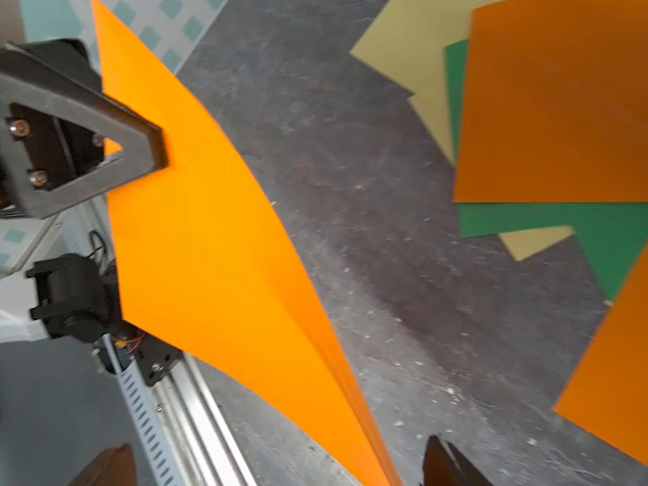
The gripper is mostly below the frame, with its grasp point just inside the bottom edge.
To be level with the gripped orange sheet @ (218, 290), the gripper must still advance nine centimetres.
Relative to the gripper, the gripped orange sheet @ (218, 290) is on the left.
